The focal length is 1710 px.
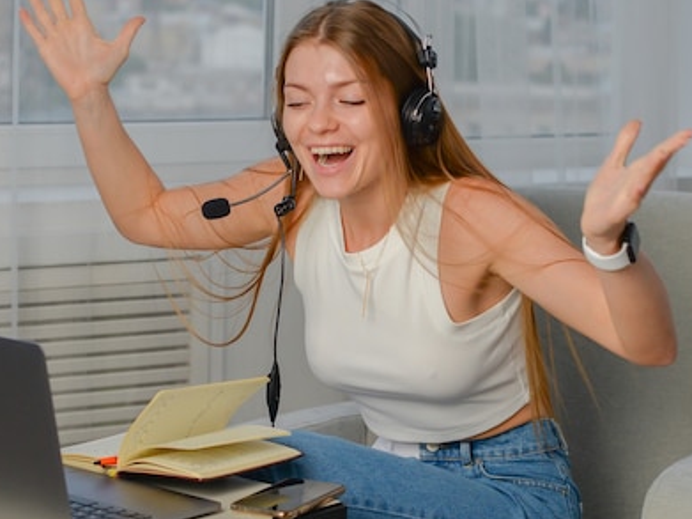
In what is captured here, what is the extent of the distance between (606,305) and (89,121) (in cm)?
71

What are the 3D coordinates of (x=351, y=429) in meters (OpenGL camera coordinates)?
(0.01, -0.22, -2.22)

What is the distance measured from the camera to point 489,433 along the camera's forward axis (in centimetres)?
200

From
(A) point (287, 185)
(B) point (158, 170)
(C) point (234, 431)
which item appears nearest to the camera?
(C) point (234, 431)

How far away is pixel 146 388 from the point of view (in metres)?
2.58

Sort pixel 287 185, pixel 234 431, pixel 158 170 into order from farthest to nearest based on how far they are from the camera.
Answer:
pixel 158 170 > pixel 287 185 > pixel 234 431

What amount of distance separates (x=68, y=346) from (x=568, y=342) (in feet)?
2.48

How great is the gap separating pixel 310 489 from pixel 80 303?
0.96m

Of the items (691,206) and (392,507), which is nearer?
(392,507)

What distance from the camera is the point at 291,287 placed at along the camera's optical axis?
108 inches

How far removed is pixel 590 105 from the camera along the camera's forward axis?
3.08 metres

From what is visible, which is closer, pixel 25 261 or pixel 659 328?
pixel 659 328

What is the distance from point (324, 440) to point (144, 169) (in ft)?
1.69

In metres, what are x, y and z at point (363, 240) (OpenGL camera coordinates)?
(0.02, 0.02, -2.04)

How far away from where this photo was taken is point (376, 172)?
1966 mm

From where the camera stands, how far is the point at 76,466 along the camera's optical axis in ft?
5.53

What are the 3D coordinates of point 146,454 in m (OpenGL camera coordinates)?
(-0.19, -0.19, -1.63)

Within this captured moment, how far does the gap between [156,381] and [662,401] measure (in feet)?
2.64

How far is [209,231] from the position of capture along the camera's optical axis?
2.18m

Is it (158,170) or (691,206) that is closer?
(691,206)

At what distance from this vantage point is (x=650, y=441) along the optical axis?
218 centimetres

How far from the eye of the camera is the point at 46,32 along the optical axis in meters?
2.09

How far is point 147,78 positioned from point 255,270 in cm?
36
